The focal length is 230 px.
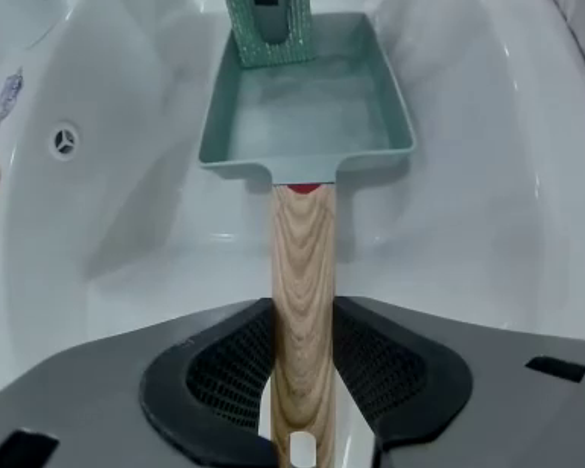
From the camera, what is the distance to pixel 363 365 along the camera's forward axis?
8.1 cm

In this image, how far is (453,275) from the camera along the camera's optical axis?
0.578ft

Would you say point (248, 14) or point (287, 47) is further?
point (287, 47)

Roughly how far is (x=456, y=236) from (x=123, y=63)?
0.329 metres

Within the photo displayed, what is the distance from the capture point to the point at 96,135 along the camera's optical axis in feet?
0.449

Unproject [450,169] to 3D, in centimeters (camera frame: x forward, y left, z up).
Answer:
(16.7, -13.5, 5.0)

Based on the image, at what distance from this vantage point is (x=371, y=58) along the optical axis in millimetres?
177

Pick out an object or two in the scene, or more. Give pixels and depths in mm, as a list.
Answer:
- pan (307,113): 194 mm
- wooden handle (301,286): 110 mm

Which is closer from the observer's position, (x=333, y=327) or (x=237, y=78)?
(x=333, y=327)

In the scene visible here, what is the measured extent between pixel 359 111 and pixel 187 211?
186 millimetres

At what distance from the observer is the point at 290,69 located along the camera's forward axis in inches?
8.03

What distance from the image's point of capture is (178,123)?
21.6cm

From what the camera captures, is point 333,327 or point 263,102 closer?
point 333,327

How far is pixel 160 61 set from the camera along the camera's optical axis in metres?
0.178

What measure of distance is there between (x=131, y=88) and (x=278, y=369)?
244 millimetres

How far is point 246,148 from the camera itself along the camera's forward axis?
19.3 centimetres

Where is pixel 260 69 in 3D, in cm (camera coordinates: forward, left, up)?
(20.8, 3.6, 17.7)
